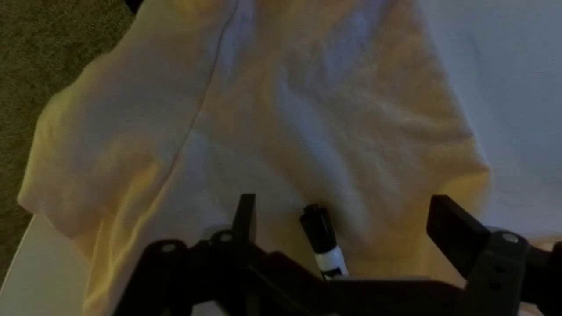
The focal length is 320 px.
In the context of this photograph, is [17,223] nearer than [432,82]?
No

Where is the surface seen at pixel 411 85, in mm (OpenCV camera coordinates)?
(76, -44, 191)

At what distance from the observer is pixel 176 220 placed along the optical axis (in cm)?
21.1

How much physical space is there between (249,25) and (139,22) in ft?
0.21

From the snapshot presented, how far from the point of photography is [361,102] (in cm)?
19.4

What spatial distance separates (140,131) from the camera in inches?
7.86

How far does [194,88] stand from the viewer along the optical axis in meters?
0.20

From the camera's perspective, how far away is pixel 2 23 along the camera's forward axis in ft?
3.36

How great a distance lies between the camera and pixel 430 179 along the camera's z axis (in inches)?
7.93

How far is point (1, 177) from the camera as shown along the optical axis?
113.4 centimetres

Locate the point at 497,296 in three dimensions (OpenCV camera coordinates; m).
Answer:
(0.054, 0.034, 0.081)

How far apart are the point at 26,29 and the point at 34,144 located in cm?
112.8

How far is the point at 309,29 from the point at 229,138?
8.1 cm

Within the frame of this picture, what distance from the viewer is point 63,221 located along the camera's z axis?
0.693ft

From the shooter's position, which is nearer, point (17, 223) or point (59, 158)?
point (59, 158)

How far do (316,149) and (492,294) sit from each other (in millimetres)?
131

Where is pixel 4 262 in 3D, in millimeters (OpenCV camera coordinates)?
(-1030, 380, 1193)

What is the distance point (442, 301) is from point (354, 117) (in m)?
0.13

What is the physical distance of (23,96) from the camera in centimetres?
106.6

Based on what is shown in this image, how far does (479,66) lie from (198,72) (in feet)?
0.54
